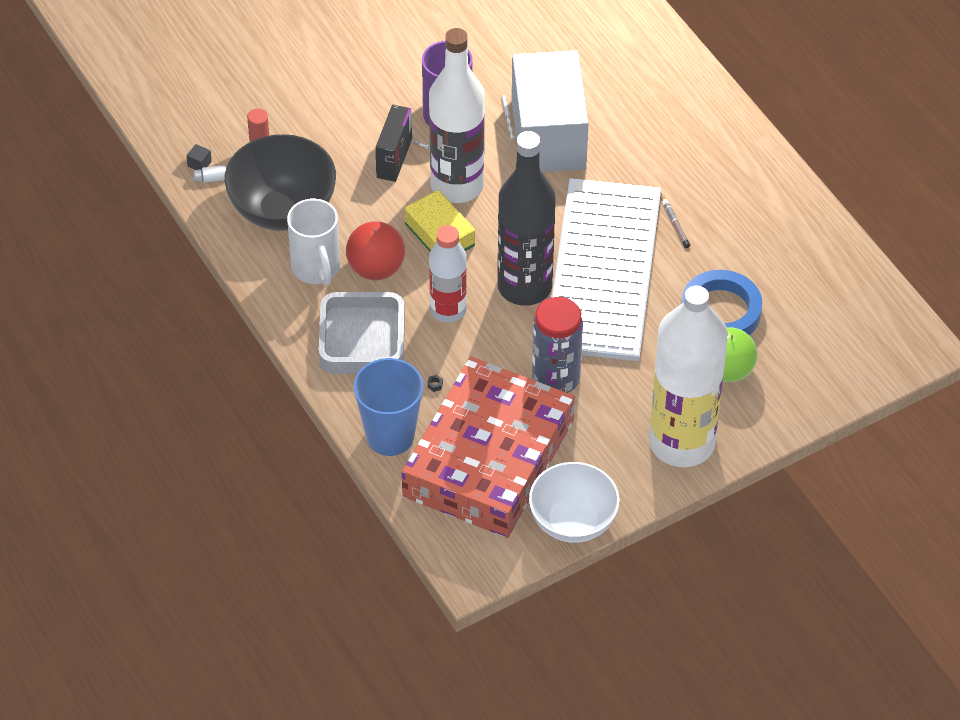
i wonder if the jar is wider than 0.1 m
Answer yes or no. -> No
